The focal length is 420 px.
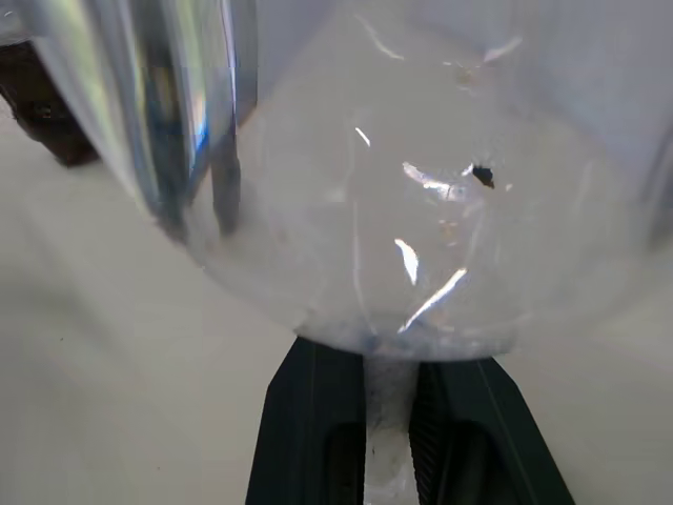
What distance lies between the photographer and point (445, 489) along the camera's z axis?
0.220 feet

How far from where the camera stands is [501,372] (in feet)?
0.226

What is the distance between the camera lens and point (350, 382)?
2.52 inches

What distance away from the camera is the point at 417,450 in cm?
7.4

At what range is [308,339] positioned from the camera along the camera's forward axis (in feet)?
0.233

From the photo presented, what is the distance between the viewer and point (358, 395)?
6.2cm

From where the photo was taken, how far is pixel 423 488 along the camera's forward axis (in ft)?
0.237
